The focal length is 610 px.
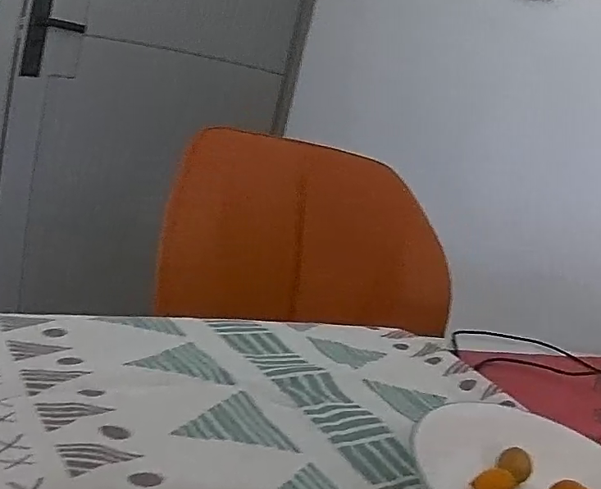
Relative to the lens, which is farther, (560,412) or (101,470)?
(560,412)

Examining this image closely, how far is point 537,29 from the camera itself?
1.111 meters

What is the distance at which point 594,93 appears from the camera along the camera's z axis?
1.001 metres

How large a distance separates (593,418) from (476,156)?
0.752m

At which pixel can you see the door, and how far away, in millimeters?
(157, 67), 1622 millimeters

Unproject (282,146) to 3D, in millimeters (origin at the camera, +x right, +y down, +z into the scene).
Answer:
(-24, -143, 883)

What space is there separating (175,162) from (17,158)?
0.450 meters

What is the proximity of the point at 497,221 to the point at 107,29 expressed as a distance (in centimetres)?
108.8

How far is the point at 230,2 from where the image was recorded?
1.673 metres

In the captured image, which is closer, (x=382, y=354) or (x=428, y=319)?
(x=382, y=354)

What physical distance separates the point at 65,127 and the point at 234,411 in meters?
1.354

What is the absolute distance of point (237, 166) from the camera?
80.1cm

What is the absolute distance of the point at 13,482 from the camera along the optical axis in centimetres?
25.7

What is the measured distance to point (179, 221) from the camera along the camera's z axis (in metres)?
0.709

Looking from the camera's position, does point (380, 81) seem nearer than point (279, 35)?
Yes

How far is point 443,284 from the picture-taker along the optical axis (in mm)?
919

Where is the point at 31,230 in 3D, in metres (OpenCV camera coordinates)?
(-0.728, -0.057, 1.561)

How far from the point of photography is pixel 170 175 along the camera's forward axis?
1.734 metres
